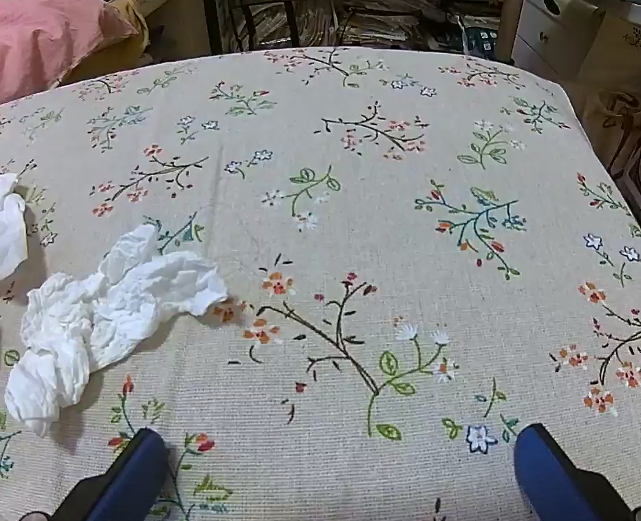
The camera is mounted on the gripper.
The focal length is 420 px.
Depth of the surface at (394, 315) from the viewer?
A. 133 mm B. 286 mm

A

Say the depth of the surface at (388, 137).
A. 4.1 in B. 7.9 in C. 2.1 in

B

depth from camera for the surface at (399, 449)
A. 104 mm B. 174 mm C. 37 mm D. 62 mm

A

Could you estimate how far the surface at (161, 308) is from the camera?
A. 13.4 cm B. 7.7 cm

A

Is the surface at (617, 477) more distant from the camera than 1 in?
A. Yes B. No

A

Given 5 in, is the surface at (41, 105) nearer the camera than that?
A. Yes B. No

B

